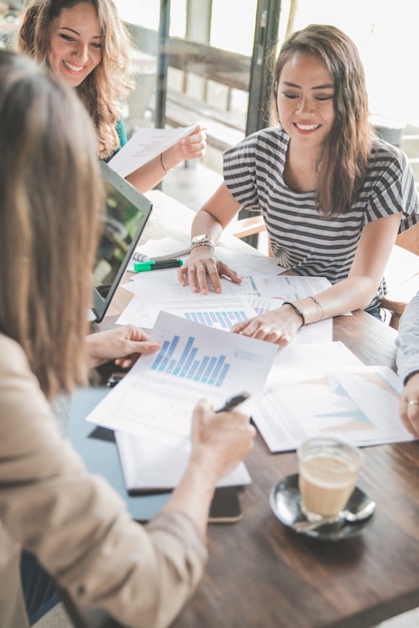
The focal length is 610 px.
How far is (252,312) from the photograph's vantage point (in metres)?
1.36

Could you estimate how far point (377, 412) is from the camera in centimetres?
103

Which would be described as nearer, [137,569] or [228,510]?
[137,569]

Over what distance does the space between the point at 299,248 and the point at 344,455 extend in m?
1.04

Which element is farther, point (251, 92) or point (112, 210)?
point (251, 92)

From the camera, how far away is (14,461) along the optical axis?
62cm

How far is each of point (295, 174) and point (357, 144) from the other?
22 cm

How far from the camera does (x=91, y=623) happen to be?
68 centimetres

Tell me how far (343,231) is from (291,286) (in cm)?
30

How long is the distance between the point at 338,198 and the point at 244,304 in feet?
1.51

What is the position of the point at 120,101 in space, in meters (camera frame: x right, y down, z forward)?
(-0.34, -0.82, 2.36)

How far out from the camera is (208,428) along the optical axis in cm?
88

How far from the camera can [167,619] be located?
0.64 m

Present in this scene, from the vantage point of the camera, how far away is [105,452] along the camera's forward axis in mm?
909

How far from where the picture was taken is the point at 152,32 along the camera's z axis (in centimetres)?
358

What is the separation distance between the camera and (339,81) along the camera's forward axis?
1.56 meters

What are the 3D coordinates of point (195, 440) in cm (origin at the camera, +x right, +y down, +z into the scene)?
(-2, 18, 86)

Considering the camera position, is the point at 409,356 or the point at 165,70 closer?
the point at 409,356

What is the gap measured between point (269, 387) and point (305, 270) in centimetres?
72

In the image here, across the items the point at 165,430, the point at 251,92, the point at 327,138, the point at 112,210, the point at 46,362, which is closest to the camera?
the point at 46,362

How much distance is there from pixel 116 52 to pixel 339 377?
140 centimetres

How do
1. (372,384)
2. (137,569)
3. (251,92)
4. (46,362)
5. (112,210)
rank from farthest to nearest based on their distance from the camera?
(251,92) → (112,210) → (372,384) → (46,362) → (137,569)

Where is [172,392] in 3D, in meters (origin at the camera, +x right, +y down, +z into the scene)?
(-0.06, 0.13, 1.03)
